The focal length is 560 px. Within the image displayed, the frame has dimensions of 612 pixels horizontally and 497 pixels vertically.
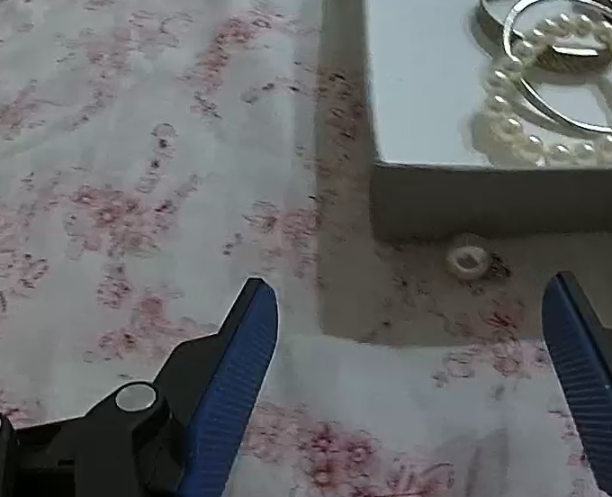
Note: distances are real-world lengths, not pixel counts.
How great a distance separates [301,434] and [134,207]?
0.296 feet

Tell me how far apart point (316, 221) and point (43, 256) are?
0.300 feet

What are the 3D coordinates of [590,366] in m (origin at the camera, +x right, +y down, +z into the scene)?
(0.047, 0.022, 0.085)

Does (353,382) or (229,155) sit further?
(229,155)

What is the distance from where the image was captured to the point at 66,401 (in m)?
0.144

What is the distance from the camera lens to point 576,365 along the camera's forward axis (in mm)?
92

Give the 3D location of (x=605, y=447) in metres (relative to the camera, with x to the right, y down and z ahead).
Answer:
(0.045, 0.034, 0.075)

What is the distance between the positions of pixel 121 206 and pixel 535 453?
14.4cm

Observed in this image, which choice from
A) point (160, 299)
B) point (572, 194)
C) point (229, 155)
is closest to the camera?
point (572, 194)

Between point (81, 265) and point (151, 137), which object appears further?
point (151, 137)

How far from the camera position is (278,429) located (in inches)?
5.39

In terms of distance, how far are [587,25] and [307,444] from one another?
183mm

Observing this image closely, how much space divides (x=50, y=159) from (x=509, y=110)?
167 mm

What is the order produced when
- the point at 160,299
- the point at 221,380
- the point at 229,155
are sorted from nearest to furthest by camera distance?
the point at 221,380
the point at 160,299
the point at 229,155

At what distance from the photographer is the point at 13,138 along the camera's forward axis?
20.0 centimetres

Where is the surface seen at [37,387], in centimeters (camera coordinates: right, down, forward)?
(-7.9, 4.3, 14.6)

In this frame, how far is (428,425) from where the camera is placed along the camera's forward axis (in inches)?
5.26

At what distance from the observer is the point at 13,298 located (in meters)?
0.162

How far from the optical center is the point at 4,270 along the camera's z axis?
0.168 metres

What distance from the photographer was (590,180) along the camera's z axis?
13.2cm

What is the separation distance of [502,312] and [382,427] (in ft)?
0.153

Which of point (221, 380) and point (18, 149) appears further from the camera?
point (18, 149)

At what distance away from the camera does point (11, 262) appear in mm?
169
